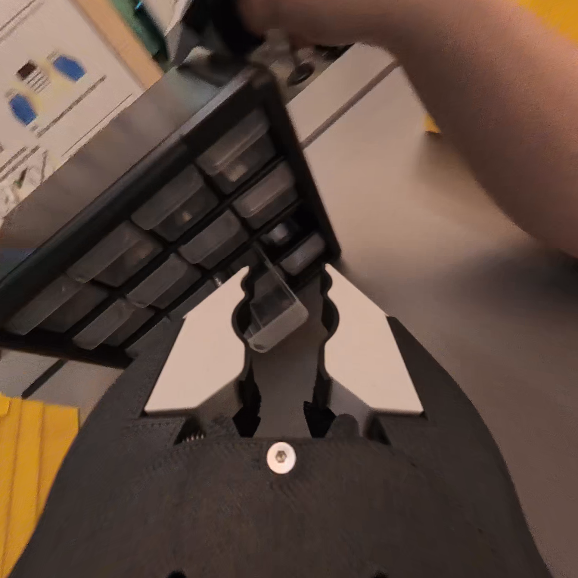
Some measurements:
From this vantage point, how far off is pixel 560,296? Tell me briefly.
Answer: Close to 210 mm.
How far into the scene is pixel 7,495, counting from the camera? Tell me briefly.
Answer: It's roughly 259 mm from the lens.
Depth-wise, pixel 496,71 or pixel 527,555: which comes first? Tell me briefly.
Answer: Should be pixel 527,555.
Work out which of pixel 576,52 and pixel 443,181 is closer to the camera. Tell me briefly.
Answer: Pixel 576,52 is in front.
